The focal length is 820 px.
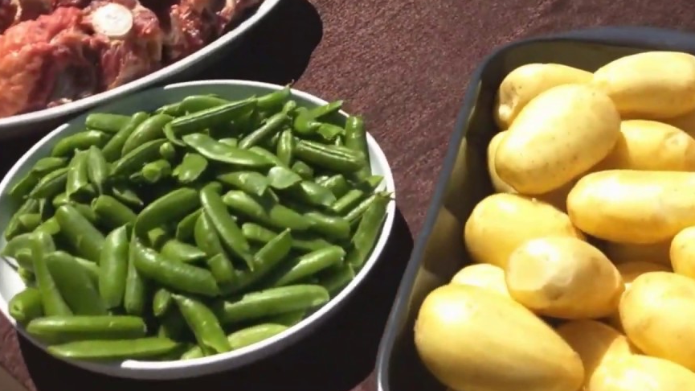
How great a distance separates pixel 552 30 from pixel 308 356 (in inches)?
26.0

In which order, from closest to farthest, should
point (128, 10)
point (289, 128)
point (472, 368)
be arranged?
point (472, 368)
point (289, 128)
point (128, 10)

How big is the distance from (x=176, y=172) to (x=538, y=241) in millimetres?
413

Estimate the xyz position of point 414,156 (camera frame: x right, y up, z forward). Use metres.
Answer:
(0.08, 0.05, 1.03)

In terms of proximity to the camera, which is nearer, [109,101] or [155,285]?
[155,285]

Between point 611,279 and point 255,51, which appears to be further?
point 255,51

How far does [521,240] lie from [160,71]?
60 centimetres

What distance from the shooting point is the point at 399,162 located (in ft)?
3.36

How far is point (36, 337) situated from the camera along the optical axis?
2.45 ft

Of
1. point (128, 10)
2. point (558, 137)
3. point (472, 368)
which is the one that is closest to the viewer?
point (472, 368)

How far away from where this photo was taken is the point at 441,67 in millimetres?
1163

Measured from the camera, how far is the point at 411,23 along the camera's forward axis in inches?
49.3

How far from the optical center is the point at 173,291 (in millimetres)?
765

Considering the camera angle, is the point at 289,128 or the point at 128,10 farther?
the point at 128,10

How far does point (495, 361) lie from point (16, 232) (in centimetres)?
54

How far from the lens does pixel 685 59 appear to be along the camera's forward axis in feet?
2.46

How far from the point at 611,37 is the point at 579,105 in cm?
16

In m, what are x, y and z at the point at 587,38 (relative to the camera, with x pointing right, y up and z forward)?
(0.24, 0.16, 0.83)

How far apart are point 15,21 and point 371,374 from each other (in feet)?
2.40

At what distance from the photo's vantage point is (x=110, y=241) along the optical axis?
0.80 metres

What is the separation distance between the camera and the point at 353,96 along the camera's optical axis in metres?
1.13

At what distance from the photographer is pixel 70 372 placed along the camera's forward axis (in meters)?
0.81

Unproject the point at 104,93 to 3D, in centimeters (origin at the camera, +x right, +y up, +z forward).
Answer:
(-31, 13, 105)
